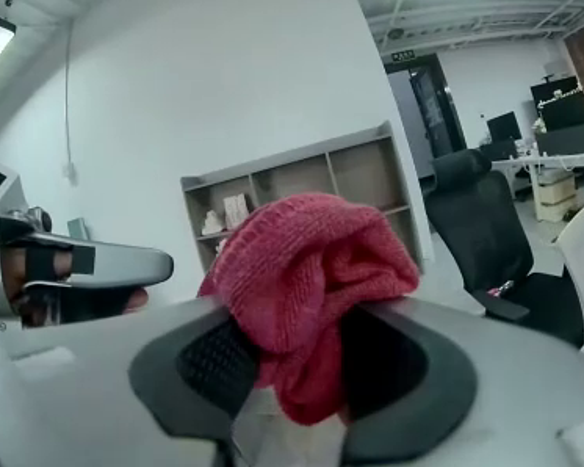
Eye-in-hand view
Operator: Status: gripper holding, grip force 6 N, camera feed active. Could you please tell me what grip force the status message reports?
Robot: The reported grip force is 6 N.
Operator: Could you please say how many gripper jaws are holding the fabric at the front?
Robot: Two jaws
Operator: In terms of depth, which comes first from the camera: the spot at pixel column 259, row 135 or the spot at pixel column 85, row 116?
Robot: The spot at pixel column 259, row 135.
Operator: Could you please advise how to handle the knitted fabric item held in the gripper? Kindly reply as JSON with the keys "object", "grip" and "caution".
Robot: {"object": "knitted fabric item", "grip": "hold a bunched fold gently but firmly", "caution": "avoid snagging or stretching the knit"}
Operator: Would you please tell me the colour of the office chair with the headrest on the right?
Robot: Black
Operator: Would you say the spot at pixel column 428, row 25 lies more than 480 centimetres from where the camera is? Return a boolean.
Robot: False
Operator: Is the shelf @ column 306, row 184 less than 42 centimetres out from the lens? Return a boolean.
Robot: False
